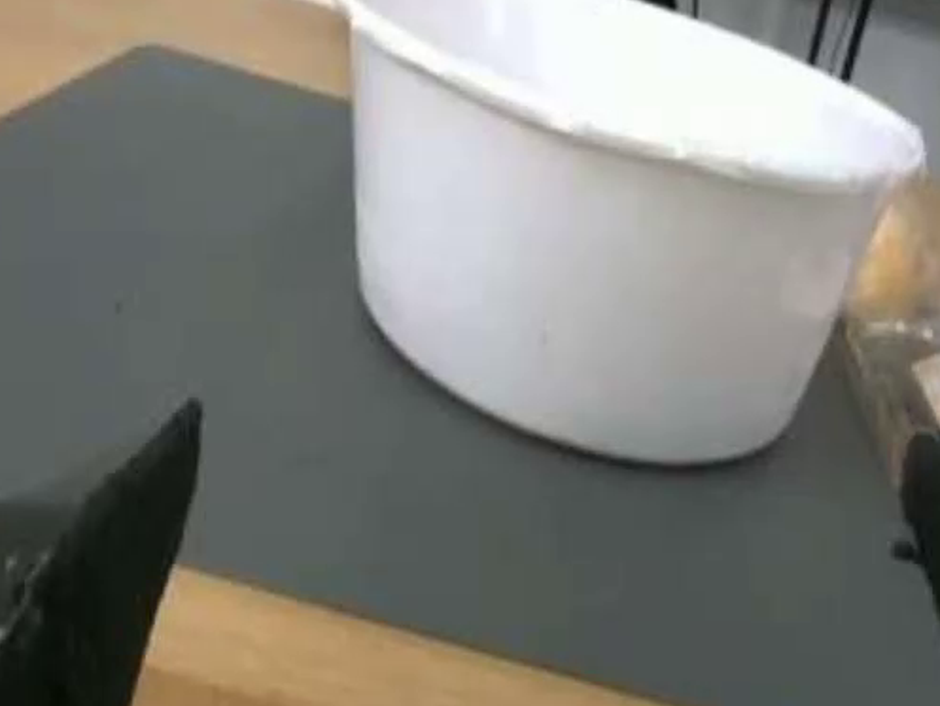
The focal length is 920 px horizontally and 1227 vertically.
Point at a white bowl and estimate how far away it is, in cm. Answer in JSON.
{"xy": [604, 205], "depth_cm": 27.9}
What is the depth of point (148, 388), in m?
0.307
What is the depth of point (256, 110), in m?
0.536
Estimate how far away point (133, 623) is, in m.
0.108
